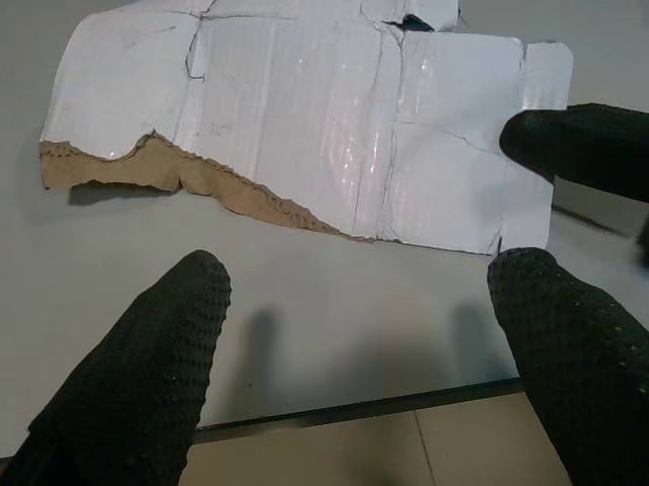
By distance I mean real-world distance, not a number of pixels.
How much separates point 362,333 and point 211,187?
97mm

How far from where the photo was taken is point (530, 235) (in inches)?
7.05

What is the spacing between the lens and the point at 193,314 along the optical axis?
0.077 m

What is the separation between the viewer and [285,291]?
0.177 meters

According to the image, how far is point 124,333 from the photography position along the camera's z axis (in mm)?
68

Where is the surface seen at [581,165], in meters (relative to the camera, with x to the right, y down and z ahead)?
(0.101, -0.030, 0.164)

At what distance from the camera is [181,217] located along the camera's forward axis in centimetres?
20.0

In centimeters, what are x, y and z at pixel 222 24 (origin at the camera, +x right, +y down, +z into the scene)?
(-5.1, -10.6, 20.2)

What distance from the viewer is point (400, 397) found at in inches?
6.13

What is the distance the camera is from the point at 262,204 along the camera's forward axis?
0.191 m

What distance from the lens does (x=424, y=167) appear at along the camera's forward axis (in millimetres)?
183

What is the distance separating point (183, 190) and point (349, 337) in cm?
11.3

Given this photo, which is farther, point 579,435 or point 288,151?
point 288,151

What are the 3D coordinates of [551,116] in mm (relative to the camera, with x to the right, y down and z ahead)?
(92, -51, 168)

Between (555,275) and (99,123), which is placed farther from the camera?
(99,123)

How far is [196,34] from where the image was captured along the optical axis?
20.2cm

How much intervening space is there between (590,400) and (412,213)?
123mm

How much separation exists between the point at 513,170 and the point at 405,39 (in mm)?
76

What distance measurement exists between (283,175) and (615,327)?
0.148m

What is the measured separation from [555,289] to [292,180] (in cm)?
13.1
